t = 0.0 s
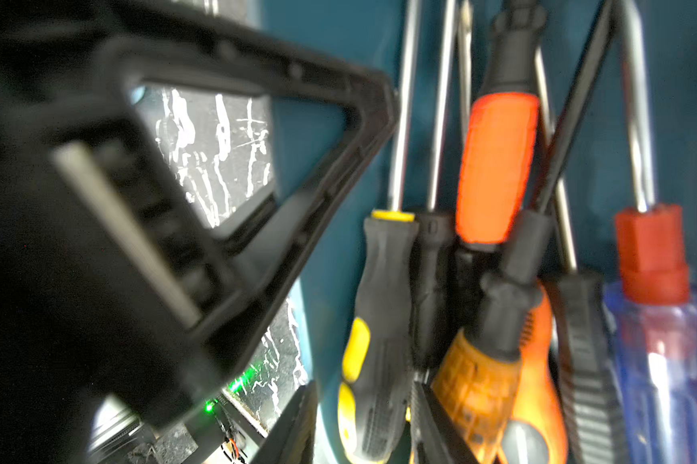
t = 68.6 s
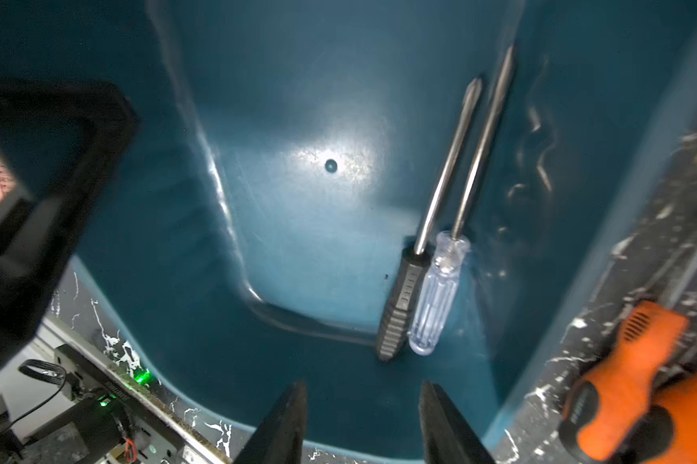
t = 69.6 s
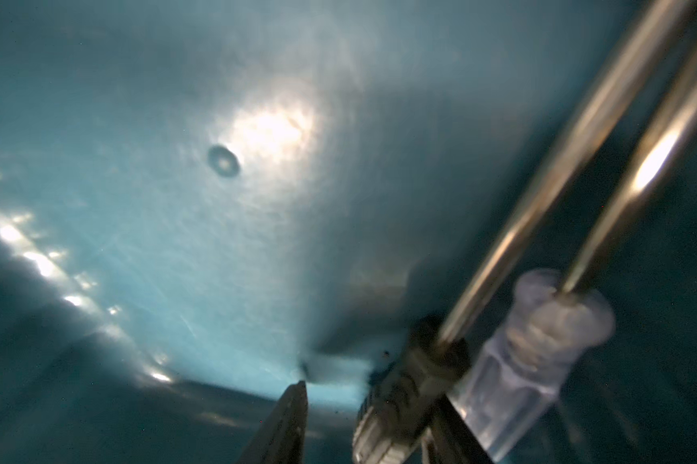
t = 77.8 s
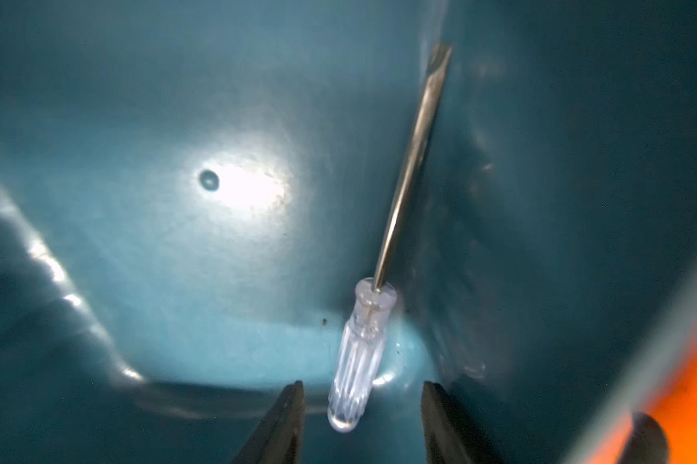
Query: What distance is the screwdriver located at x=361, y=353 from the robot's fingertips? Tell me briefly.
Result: Roughly 0.6 inches.
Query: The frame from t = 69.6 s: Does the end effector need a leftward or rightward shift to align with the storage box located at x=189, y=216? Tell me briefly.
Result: Looks like left.
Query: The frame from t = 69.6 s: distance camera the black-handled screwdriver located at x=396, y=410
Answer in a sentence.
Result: I'd estimate 3.1 inches.
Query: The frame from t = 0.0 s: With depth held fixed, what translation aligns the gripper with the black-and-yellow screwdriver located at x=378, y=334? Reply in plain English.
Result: 0.1 inches right and 1.0 inches up to line up with the black-and-yellow screwdriver located at x=378, y=334.
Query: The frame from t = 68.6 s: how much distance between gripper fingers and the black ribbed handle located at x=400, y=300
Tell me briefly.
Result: roughly 2.4 inches
